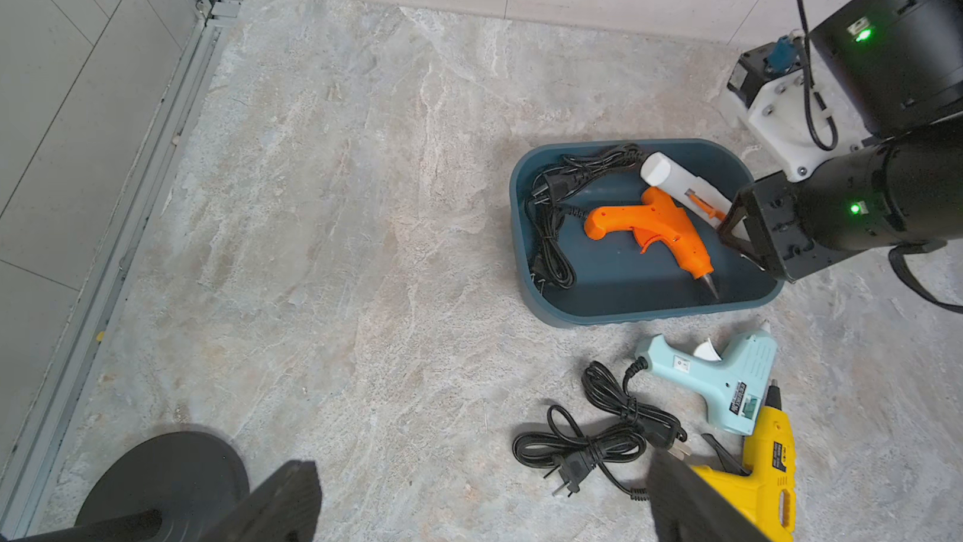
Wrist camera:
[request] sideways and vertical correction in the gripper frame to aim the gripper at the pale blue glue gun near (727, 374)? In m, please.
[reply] The gripper should go 0.21 m to the right and 0.16 m down.
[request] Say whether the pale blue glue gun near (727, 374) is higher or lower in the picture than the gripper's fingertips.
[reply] In the picture, the pale blue glue gun near (727, 374) appears higher than the gripper's fingertips.
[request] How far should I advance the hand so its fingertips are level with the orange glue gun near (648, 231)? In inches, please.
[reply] 12 in along the approach axis.
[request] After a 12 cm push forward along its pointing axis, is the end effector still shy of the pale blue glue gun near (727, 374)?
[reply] Yes
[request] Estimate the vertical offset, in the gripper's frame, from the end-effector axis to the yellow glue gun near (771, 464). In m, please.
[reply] The TCP, moving up or down in gripper coordinates to center on the yellow glue gun near (771, 464), needs to go 0.21 m down.
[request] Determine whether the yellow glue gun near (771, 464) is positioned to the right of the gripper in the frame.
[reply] Yes
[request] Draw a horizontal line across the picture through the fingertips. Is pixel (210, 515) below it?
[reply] Yes.
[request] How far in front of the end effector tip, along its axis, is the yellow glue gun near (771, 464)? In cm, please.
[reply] 15 cm more.
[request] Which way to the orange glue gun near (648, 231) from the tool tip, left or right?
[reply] Right!
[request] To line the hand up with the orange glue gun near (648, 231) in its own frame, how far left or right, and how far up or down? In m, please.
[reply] Aligning the claw with the orange glue gun near (648, 231) in the gripper's frame takes 0.16 m to the right and 0.08 m down.
